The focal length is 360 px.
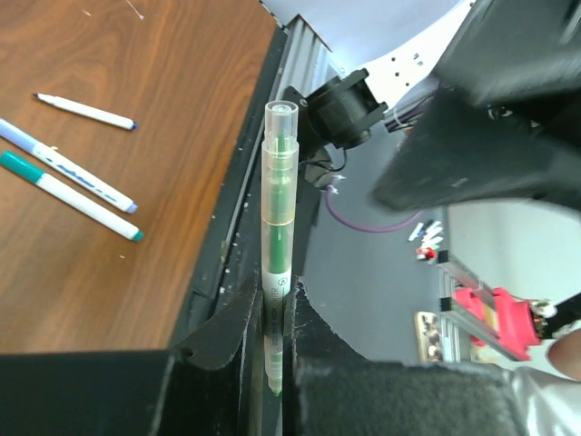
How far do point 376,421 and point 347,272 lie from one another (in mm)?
528

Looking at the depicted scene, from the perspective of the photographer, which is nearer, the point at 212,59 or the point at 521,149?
the point at 521,149

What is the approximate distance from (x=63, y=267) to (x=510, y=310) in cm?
97.3

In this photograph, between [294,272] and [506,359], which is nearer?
[294,272]

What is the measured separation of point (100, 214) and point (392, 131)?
2.204ft

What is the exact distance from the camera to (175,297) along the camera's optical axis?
347 millimetres

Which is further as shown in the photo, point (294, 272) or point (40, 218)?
point (294, 272)

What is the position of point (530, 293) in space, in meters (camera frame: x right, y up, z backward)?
(1.414, -0.440, -2.113)

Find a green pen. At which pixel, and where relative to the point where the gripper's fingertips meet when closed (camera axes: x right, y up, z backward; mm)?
(276, 250), offset (2, 15, 39)

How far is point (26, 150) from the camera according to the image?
0.288 metres

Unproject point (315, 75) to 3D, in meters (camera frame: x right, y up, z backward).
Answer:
(0.035, 0.267, -0.650)

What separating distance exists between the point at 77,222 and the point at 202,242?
0.123m

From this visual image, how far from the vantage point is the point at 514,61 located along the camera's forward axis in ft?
0.280

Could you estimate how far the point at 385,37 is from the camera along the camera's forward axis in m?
0.682

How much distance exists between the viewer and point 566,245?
2.103 m

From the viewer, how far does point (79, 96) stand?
33.5cm

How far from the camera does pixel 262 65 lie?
559 millimetres

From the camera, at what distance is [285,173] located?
9.4cm

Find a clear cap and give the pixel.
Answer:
(280,163)
